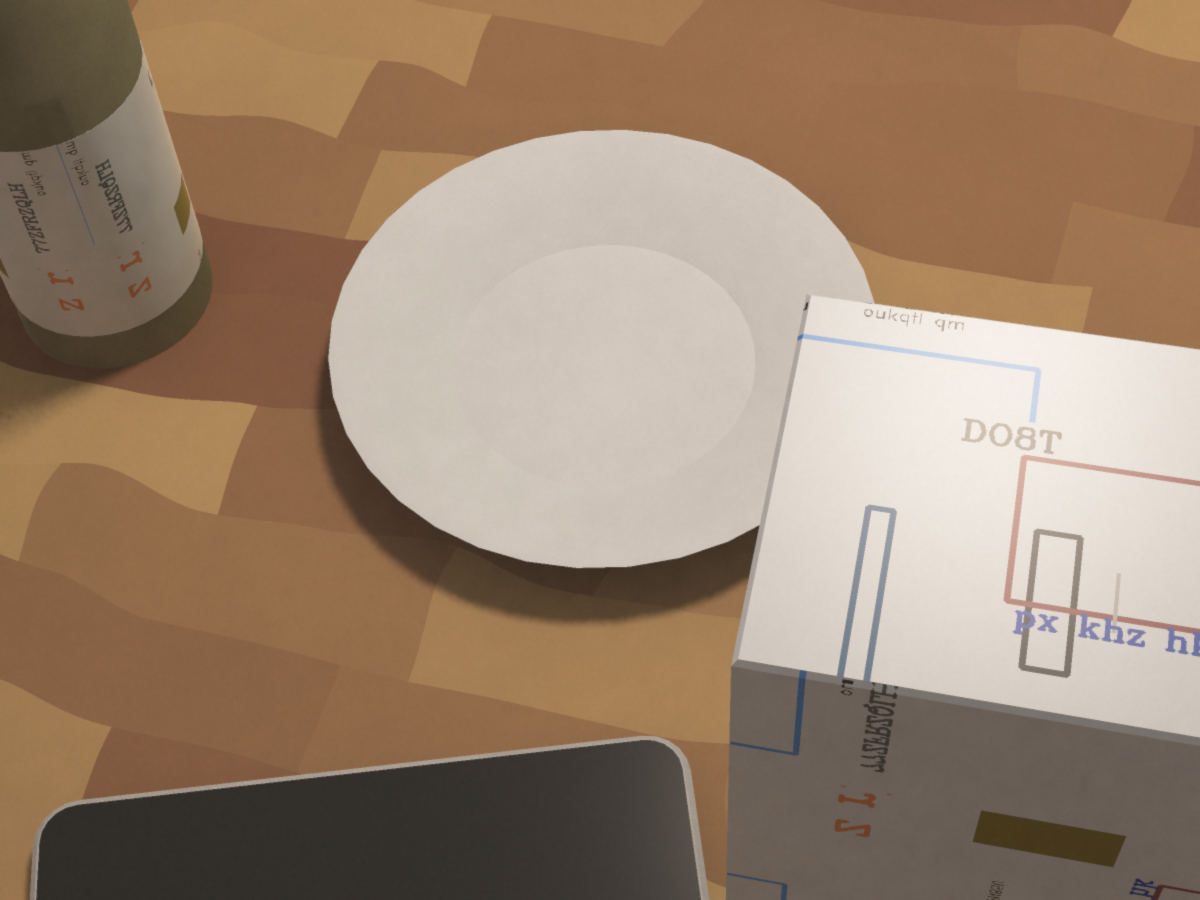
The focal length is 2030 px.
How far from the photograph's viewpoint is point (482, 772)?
0.488 metres

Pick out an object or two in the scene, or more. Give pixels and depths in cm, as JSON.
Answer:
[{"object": "plate", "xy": [584, 344], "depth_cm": 56.5}]

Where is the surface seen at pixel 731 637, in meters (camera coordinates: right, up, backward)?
(0.033, -0.048, -0.515)

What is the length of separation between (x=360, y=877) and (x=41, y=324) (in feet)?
0.617

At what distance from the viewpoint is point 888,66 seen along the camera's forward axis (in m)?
0.625

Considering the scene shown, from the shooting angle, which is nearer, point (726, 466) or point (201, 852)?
point (201, 852)

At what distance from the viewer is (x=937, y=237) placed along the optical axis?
1.923ft

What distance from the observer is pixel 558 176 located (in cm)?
58.8

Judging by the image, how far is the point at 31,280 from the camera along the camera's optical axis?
1.780 feet

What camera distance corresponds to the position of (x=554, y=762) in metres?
0.488

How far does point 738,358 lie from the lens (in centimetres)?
55.9

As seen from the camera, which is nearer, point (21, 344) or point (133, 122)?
point (133, 122)

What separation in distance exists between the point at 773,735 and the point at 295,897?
0.723 ft

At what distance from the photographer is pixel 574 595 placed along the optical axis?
1.719 ft

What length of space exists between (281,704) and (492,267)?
0.144m

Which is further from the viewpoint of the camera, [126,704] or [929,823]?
[126,704]

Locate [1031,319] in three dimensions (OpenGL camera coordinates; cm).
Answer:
(12.1, 3.7, -56.8)

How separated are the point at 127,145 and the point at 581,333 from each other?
0.134m
